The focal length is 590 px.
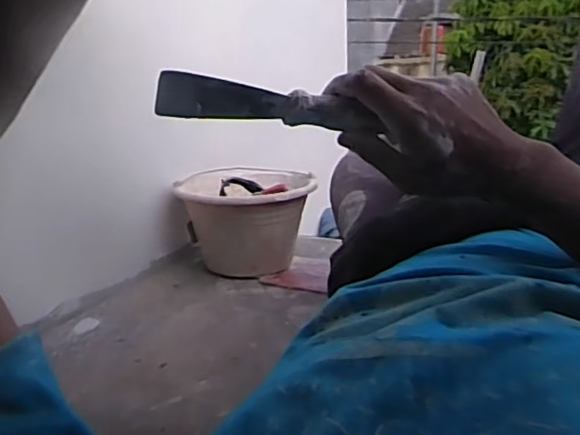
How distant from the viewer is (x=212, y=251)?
102.4 cm

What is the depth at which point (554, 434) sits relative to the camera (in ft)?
0.781

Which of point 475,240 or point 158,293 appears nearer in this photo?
point 475,240

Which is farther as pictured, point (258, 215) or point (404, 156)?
point (258, 215)

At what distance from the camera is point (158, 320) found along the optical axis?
843 millimetres

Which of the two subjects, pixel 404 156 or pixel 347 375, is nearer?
pixel 347 375

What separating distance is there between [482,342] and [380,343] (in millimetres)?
52

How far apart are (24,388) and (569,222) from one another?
35.4cm

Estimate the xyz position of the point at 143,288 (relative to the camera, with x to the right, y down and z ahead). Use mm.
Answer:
(-245, 118, 964)

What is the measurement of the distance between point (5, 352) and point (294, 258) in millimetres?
846

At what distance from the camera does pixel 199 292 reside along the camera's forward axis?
3.120 ft

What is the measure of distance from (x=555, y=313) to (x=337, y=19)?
61.22 inches

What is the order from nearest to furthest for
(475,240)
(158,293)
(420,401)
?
(420,401) → (475,240) → (158,293)

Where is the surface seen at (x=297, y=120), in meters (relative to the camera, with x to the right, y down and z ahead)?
(0.005, -0.071, 0.428)

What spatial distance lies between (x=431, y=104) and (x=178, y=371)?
466mm

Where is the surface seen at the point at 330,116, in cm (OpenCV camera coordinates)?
(3.0, -7.4, 43.1)

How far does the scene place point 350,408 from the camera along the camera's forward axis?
0.284 metres

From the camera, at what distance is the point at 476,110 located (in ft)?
1.373

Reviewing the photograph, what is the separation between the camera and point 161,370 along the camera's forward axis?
0.714 metres

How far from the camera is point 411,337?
32.0 centimetres

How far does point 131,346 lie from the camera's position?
77.2 cm

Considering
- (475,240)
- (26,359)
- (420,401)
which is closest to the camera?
(26,359)

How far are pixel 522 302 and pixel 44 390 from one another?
10.48 inches
